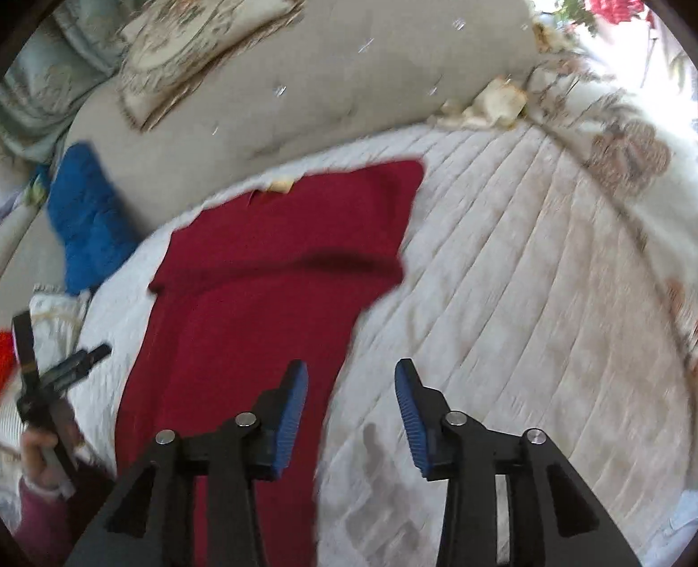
| the surface at (453, 333) depth estimate (mm) | 180 |
| the surface at (362, 492) distance from viewpoint (mm) | 137 |
| camera-to-surface at (264, 370) distance (mm) | 213 |
| the surface at (227, 414) distance from lens (mm) | 195 |
| the surface at (381, 485) z-depth (mm) | 136 |
